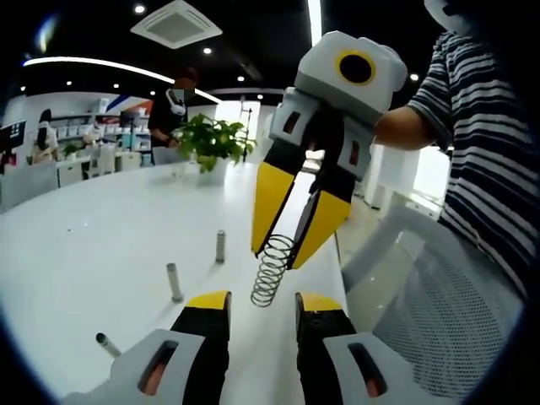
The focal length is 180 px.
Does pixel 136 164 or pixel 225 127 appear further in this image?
pixel 136 164

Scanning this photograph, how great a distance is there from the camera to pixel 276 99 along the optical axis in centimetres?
445.1

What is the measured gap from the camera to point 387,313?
0.598 feet

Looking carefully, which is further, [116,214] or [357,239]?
[357,239]

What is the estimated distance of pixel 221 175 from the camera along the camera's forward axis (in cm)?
80.2

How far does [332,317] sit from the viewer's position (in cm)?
7.3

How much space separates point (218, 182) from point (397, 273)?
0.77 m

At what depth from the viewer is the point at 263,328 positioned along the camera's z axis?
0.17 m

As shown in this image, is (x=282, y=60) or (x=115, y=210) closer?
(x=115, y=210)

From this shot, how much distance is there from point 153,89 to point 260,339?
5.65 metres

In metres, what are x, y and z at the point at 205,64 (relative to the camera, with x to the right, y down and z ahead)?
(-1.358, -3.229, 2.840)

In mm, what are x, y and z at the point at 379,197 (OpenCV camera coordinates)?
(2938, -314, 3975)

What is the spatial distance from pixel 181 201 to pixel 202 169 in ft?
0.82

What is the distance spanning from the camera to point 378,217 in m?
3.54

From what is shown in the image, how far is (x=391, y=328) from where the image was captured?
15.4 centimetres

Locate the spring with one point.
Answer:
(272,268)

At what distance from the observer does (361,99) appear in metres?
0.10

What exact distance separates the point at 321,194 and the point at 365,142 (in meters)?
0.07
